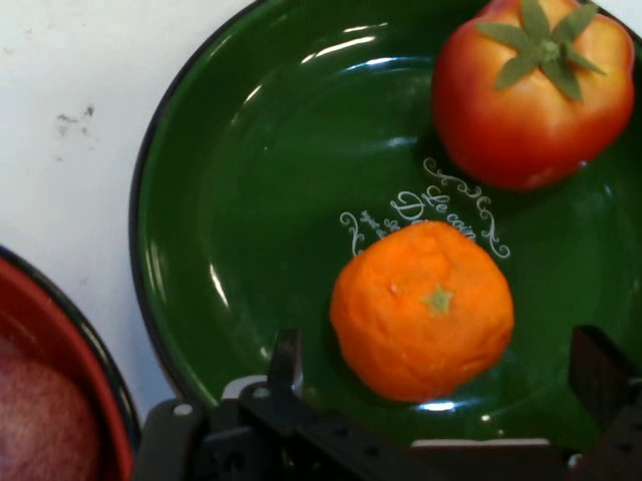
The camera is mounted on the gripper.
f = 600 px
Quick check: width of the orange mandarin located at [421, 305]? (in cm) My estimate is 6.1 centimetres.
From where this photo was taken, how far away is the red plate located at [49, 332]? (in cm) Roughly 21.7 centimetres from the viewpoint.
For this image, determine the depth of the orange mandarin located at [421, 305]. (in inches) Close to 7.6 inches.
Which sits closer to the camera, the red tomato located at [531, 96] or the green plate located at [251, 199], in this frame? The red tomato is nearer.
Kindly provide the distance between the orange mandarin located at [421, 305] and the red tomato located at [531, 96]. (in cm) Estimated: 8.1 centimetres.
